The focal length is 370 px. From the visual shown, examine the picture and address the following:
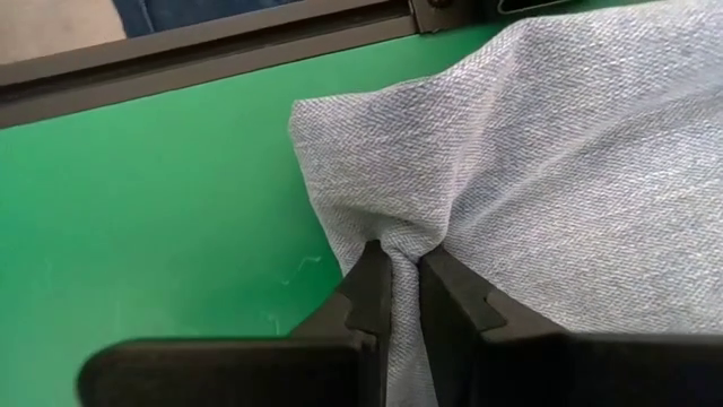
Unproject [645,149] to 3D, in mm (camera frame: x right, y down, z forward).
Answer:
(95, -19, 122)

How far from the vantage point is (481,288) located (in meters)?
0.074

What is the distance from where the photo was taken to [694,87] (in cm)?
11.6

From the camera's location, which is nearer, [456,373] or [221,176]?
[456,373]

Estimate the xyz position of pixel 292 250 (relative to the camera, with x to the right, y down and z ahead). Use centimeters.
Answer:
(-2.2, 1.4, 11.3)

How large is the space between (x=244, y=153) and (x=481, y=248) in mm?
81

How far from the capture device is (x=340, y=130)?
0.318 ft

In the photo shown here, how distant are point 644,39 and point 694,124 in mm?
39

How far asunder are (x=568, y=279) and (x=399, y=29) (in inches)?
3.85

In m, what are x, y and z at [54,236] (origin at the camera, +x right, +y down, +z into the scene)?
(-0.092, 0.010, 0.108)

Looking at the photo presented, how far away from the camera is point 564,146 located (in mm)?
114

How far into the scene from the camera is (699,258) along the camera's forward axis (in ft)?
0.400

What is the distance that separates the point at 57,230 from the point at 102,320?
3.0cm

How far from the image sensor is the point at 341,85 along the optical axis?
113mm

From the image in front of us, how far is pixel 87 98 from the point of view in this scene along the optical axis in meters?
0.109

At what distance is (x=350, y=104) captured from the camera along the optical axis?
95 millimetres

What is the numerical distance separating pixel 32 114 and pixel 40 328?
0.209ft

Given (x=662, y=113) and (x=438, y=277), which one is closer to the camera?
(x=438, y=277)

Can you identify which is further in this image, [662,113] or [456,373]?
[662,113]

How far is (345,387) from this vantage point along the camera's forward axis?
35 millimetres

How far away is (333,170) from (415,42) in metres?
0.050
